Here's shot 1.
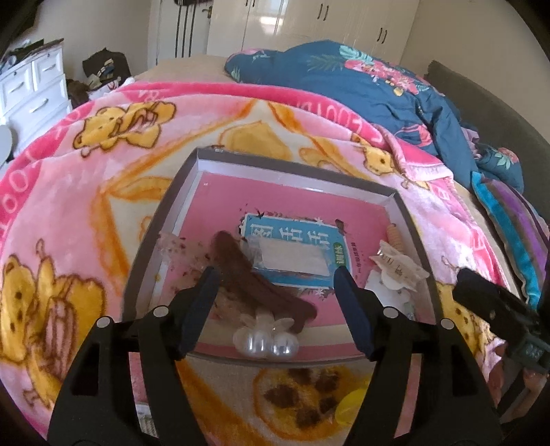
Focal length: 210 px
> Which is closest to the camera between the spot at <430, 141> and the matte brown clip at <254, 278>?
the matte brown clip at <254, 278>
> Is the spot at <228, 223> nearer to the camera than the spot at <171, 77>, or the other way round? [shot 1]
the spot at <228, 223>
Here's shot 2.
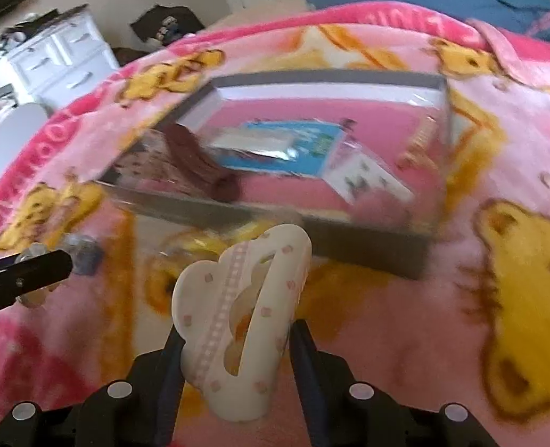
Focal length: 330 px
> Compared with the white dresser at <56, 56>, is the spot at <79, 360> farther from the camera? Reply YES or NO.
NO
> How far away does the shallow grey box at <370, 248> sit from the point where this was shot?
approx. 7.2in
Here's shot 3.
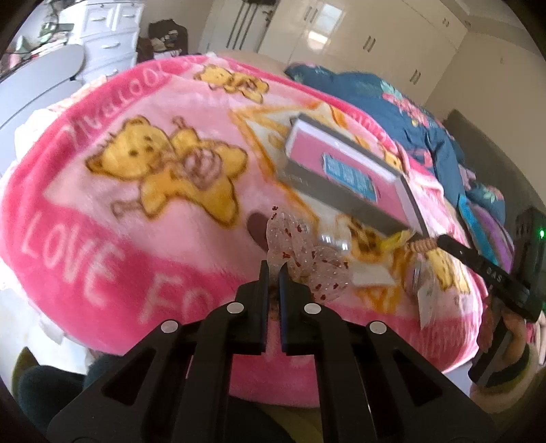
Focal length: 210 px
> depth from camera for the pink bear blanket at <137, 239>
approx. 6.4in
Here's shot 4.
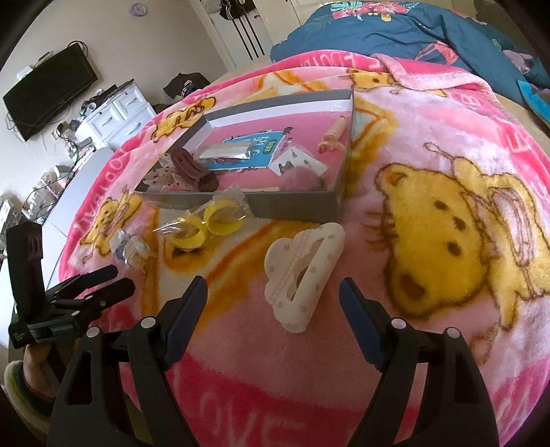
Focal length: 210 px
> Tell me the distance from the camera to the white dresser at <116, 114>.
approx. 39.8in
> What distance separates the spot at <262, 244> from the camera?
approx. 7.2in
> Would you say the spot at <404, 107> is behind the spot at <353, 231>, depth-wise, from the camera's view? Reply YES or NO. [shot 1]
YES
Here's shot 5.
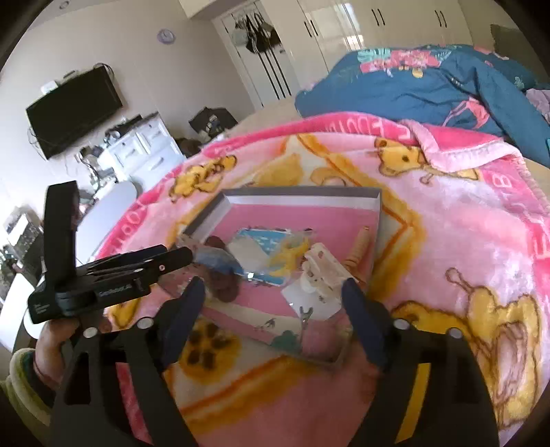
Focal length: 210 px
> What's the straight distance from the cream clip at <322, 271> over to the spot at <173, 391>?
approx. 9.0in
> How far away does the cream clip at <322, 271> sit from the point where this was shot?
approx. 7.7in
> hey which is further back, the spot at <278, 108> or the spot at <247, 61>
the spot at <247, 61>
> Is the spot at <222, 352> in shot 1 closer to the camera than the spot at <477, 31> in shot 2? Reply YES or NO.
YES
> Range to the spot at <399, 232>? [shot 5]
approx. 9.2in
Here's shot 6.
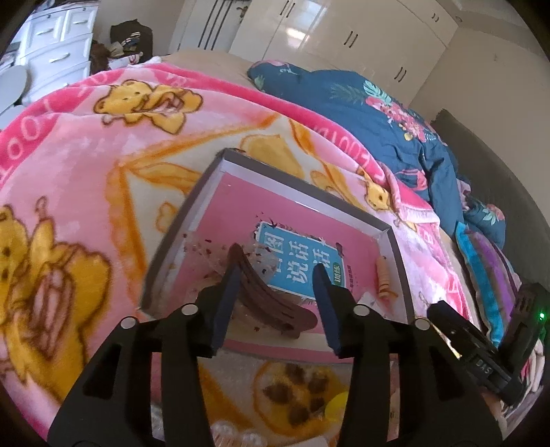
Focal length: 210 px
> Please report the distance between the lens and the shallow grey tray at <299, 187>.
approx. 11.9in
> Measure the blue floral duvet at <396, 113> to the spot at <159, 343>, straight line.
approx. 26.9in
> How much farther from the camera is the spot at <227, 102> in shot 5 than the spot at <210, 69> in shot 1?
69.3in
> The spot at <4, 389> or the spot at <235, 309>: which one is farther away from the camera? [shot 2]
the spot at <4, 389>
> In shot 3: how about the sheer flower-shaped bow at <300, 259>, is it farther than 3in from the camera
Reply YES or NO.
YES
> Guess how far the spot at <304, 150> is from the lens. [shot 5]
approx. 19.2in
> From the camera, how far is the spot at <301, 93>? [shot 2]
approx. 14.8in
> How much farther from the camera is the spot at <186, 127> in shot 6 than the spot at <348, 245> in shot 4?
6.5in
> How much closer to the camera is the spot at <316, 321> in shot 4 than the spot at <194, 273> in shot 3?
1.3in
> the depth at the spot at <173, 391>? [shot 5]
approx. 6.8in
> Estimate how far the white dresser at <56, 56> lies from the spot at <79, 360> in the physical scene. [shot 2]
approx. 59.7in
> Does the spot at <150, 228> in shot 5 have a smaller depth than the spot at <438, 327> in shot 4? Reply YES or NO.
NO
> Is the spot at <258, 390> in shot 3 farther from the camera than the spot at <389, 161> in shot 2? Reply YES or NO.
NO
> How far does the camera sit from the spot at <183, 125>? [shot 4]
approx. 19.5in
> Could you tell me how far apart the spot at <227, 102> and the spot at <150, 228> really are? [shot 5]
approx. 105.9in
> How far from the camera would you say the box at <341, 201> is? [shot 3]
approx. 11.4in
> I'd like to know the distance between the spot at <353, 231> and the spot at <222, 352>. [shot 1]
approx. 8.3in
